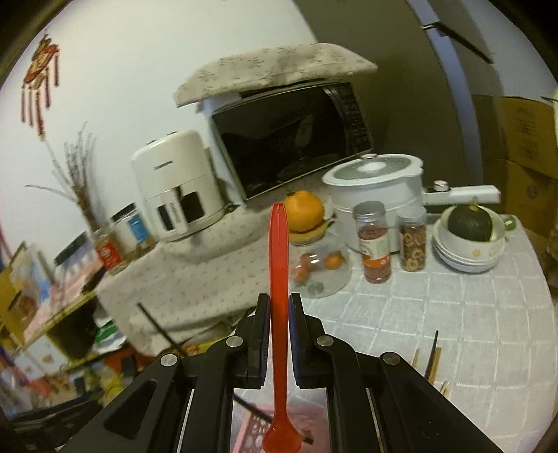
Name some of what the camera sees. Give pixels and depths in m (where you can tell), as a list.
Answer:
- microwave (289,139): 0.512 m
- white cooker (377,181): 0.344 m
- pink slotted utensil holder (255,429): 0.151 m
- squash (469,223)
- red plastic spoon (279,279): 0.107 m

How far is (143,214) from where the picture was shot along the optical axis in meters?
0.570

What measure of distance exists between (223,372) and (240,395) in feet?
0.927

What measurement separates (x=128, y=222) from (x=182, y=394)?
62.3cm

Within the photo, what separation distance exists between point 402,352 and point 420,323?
57 millimetres

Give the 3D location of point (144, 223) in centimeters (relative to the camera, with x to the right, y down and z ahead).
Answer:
(-41.1, -6.5, 55.4)

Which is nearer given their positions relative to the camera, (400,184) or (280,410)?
(280,410)

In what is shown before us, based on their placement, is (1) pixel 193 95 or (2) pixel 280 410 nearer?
(2) pixel 280 410

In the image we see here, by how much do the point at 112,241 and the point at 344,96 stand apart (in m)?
0.815

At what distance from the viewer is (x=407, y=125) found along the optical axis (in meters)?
0.578

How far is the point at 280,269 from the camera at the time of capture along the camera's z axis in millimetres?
102

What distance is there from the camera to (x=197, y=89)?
350 millimetres

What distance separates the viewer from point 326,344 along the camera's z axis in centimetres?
7.8

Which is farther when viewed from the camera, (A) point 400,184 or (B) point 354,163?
(B) point 354,163

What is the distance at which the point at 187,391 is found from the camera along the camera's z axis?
0.065 m

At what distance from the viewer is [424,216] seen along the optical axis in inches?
12.43

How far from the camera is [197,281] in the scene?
0.592 metres

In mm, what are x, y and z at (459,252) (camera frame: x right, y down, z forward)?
(318, 14, 283)
